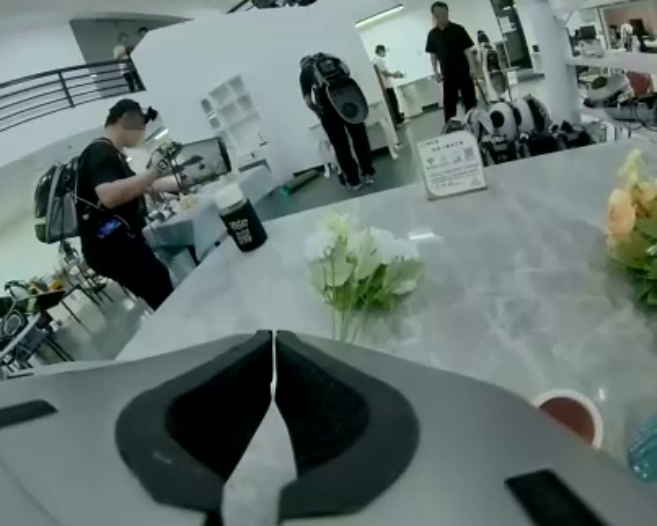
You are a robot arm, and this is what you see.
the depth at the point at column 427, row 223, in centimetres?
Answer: 43.8cm.
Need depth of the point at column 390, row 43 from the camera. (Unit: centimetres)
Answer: 339.7cm.
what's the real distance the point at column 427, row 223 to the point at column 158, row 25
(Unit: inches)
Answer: 263.6in.
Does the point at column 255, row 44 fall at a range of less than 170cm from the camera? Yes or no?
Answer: No.
